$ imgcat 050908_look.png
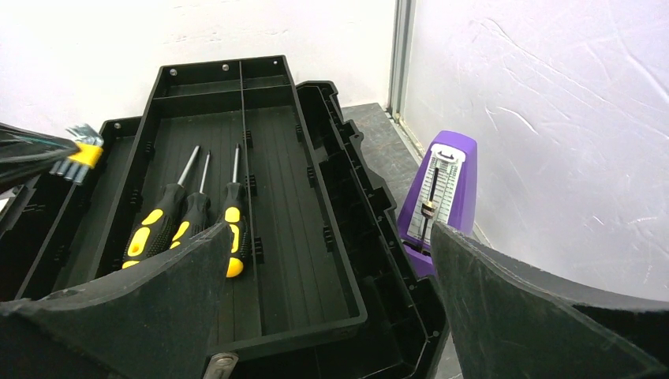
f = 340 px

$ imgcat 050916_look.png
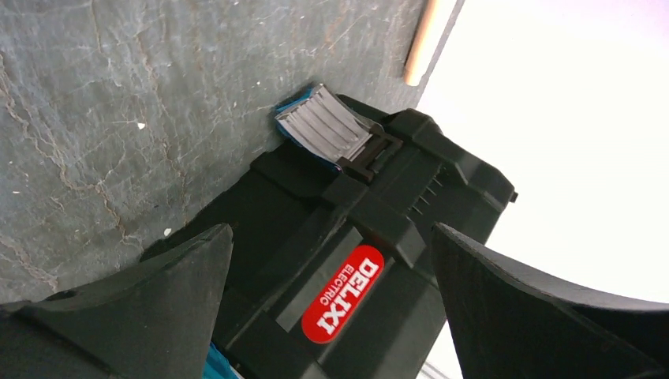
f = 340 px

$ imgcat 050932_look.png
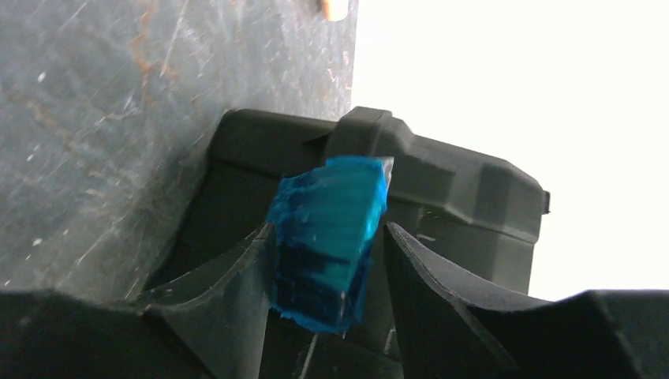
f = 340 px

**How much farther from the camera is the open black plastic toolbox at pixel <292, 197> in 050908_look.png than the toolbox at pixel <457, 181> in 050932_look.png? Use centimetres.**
10.9

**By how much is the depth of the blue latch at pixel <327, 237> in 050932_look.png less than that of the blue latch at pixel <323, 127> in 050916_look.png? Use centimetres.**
17.2

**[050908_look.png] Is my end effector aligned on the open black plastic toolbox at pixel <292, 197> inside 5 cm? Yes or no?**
no

